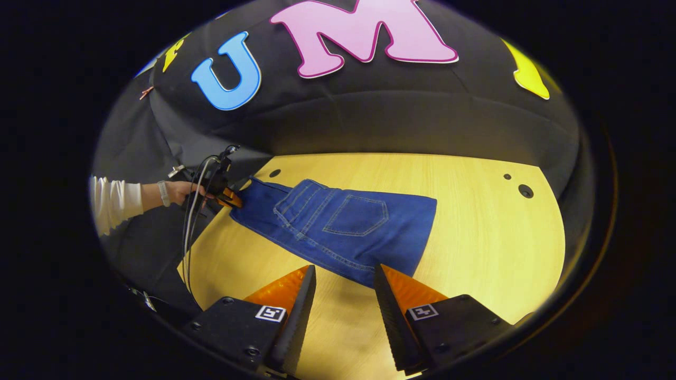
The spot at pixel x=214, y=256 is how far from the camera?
Depth: 40.2 centimetres.
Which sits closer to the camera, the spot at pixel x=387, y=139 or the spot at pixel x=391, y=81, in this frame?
Closer: the spot at pixel x=391, y=81
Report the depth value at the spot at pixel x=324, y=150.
59.5 centimetres, roughly.
